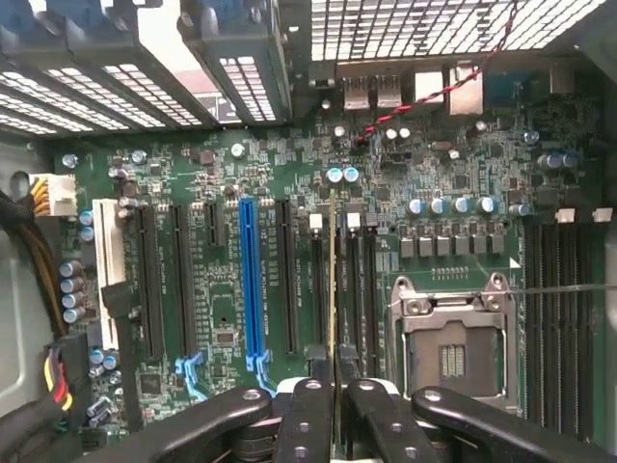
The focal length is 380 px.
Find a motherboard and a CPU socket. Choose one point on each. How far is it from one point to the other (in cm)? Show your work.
Motherboard: pixel (223, 165), depth ≈ 22.1 cm
CPU socket: pixel (453, 346), depth ≈ 22.0 cm
Difference across the image ≈ 17.1 cm
Depth difference = 22.1 - 22.0 = 0.1 cm
Distance = √(difference across the image² + depth difference²) = √(17.1² + 0.1²) = 17.1 cm
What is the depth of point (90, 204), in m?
0.223
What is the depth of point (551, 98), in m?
0.203
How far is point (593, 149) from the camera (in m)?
0.212
